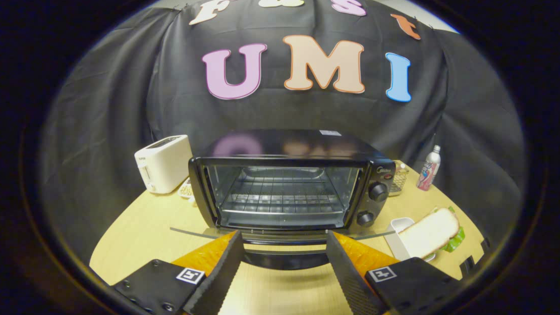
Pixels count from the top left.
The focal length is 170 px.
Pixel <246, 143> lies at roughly 294mm from the camera.
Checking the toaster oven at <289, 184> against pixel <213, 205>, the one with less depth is pixel <213, 205>.
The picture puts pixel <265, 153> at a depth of 246mm.
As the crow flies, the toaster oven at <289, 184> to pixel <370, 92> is 594mm.
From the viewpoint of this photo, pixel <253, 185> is 432mm away.
